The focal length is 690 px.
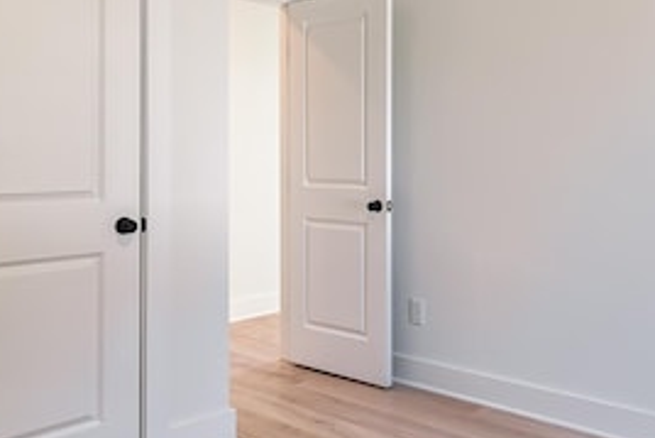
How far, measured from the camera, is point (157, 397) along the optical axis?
2.98 m

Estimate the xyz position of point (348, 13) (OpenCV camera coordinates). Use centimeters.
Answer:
(14, -114, 379)

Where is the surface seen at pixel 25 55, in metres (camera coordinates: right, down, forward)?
(-0.99, -0.57, 2.58)

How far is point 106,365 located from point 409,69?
202cm

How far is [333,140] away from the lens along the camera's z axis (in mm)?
3952

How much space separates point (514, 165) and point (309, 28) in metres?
1.52

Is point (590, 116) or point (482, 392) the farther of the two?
point (482, 392)

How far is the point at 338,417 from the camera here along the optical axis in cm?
341

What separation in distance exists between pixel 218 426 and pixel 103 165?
3.91 ft

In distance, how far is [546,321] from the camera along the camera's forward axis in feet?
10.4

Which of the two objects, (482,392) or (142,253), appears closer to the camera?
(142,253)

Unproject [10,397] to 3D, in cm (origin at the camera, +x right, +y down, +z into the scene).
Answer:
(-101, 58, 265)

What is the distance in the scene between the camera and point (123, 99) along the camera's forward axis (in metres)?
2.81

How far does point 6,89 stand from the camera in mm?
2552

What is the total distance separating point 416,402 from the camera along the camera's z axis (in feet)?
11.7

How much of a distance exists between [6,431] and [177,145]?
3.75ft

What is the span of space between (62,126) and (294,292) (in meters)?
1.91

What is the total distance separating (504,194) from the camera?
3.31 m

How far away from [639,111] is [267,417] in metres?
2.22

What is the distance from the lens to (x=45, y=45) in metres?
2.62
